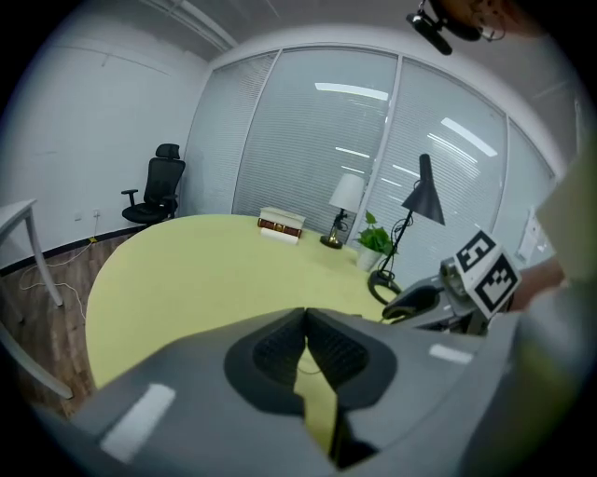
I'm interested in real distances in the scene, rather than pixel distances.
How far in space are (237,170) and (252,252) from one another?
3.451ft

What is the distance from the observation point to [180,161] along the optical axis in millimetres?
1226

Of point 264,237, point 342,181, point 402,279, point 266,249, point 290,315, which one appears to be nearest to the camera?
point 290,315

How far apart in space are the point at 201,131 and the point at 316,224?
1743 millimetres

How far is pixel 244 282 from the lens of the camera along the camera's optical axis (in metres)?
0.304

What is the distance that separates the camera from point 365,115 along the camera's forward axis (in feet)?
2.419

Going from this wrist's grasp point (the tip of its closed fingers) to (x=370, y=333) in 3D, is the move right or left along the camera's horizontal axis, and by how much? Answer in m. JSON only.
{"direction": "right", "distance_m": 0.027}

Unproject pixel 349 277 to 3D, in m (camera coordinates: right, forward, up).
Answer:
(0.168, 0.466, -0.140)

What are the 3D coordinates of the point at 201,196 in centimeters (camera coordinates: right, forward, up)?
(-115.8, 139.8, 47.6)

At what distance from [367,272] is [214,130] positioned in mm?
1888

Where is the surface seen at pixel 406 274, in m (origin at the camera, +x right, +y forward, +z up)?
(0.766, 0.869, -0.273)

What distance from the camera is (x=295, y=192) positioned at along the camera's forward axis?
1021mm

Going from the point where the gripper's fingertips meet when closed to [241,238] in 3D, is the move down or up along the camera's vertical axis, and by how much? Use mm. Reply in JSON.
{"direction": "up", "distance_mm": 50}

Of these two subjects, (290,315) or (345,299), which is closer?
(290,315)

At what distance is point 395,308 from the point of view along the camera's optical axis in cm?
18.9

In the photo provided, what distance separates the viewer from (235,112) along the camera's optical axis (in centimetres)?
103.6

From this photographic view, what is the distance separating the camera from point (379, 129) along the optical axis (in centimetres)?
73.3

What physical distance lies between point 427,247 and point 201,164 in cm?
226.7

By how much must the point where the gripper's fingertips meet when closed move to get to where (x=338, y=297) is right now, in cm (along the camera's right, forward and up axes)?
(8.9, 23.3, -10.5)

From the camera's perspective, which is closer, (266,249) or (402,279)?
(266,249)

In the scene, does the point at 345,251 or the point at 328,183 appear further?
the point at 328,183

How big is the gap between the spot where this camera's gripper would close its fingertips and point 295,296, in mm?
217

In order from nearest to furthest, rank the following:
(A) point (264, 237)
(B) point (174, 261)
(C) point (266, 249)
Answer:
(B) point (174, 261) → (C) point (266, 249) → (A) point (264, 237)

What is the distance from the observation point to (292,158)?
97.3 centimetres

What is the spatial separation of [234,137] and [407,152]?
143.1 centimetres

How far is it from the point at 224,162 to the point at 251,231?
105.7cm

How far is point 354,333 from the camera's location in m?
0.061
